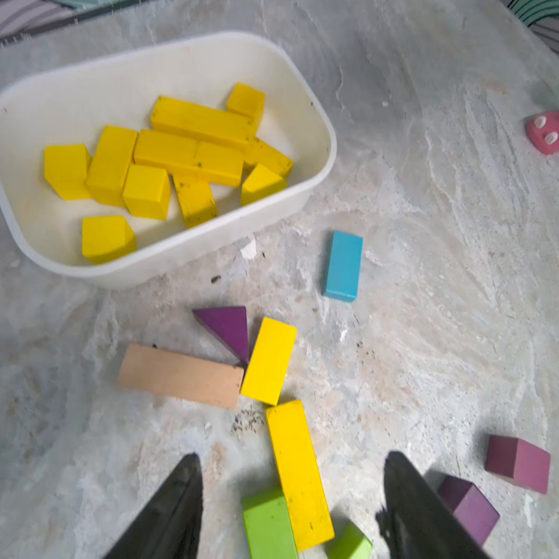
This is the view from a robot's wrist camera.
1. With x increasing toward the image's left edge, which of the purple block at column 471, row 507 or the short yellow block at column 107, row 173 has the larger x?
the short yellow block
2. Would it be wrong to say the gripper is to the right of the short yellow block at column 107, row 173 in the wrist camera image?
no
3. When the purple block at column 471, row 507 is spotted before the small yellow block at column 287, row 424 during a straight side-to-side glance across the photo, toward which side, left or right, is the glance moving?
left
